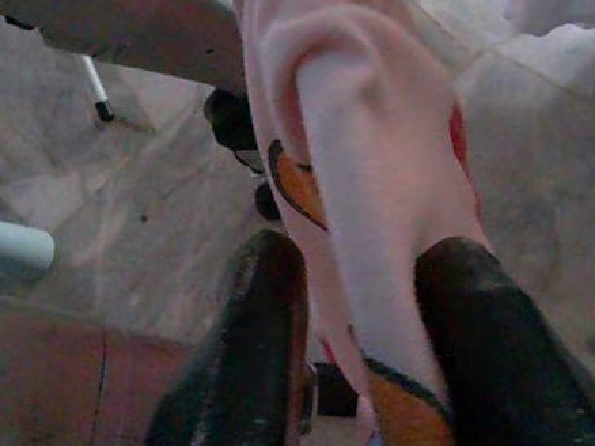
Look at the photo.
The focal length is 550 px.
<question>What's the additional depth of pixel [34, 197] compared with pixel [484, 318]? Use cm. Just the number.</question>
<answer>94</answer>
<question>What's the additional depth of pixel [155, 131] compared with the cloth at [349, 154]? Use cm. Just the number.</question>
<answer>90</answer>
<question>What's the additional depth of pixel [6, 74] compared with pixel [491, 33]? Use cm. Just the number.</question>
<answer>29</answer>
<question>What's the additional depth of pixel [148, 116] compared with pixel [352, 87]? Use cm. Just the number.</question>
<answer>91</answer>
<question>Pixel [6, 74] and the cloth at [349, 154]: distance? Use cm. Just the number.</question>
<answer>123</answer>
<question>I want to know how far pixel [352, 87] is from pixel [484, 318]. Use cm. Just the number.</question>
<answer>4</answer>
